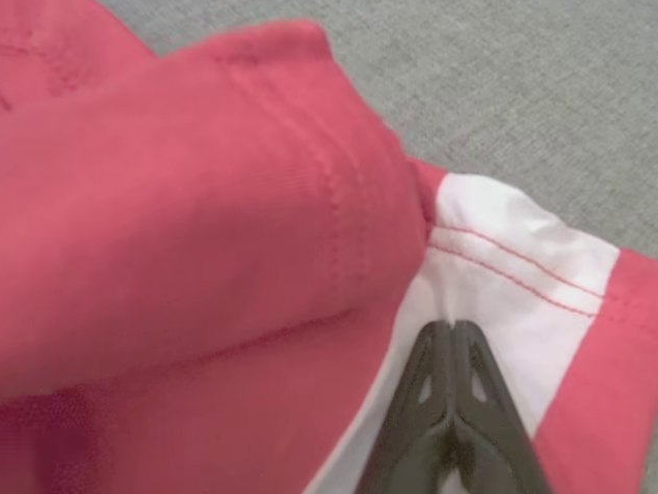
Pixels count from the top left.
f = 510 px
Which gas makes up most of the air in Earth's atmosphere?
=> Nitrogen
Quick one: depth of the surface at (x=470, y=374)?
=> The range from the camera to the surface at (x=470, y=374) is 8.1 cm.
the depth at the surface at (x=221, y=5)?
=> Relative to the camera, the surface at (x=221, y=5) sits at a depth of 14.9 cm.
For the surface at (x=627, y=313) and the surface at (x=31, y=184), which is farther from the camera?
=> Of the surface at (x=627, y=313) and the surface at (x=31, y=184), the camera is farther from the surface at (x=627, y=313).
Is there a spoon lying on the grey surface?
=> No, there is no spoon in view.
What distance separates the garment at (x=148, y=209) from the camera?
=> From the look of it, the garment at (x=148, y=209) is 7.4 cm from the camera.
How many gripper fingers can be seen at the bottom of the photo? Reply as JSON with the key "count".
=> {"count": 2}
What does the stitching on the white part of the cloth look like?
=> It is two roughly parallel lines of red or pink stitching running near the edge.
